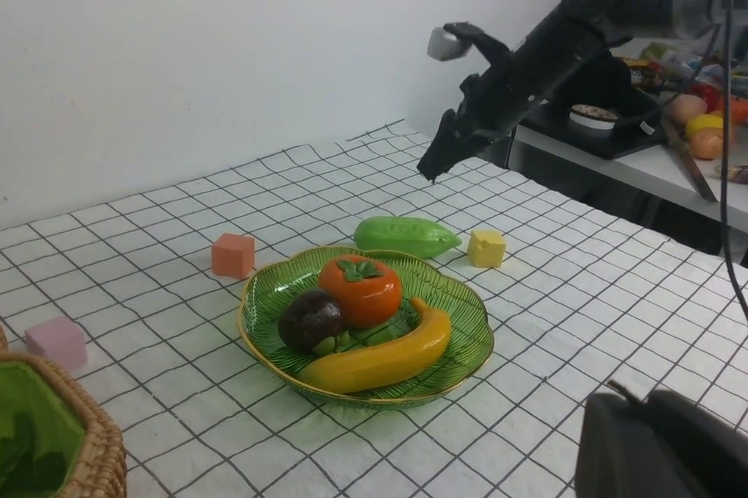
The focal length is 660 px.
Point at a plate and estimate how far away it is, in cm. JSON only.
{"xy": [286, 278], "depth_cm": 70.7}
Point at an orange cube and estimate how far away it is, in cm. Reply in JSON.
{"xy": [234, 248], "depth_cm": 71.7}
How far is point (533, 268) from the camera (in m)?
0.840
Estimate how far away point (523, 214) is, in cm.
97.0
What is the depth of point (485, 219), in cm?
94.0
